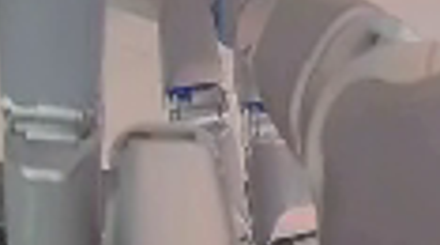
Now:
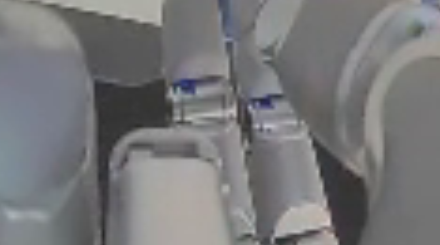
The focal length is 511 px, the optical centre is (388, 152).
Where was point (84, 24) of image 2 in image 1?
hidden
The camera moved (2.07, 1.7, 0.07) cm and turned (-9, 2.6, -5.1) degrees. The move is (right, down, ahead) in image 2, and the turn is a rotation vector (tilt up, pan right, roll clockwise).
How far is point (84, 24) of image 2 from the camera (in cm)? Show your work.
Same point in image 1: hidden, so can't triangulate
Depth ≈ 26.4 cm
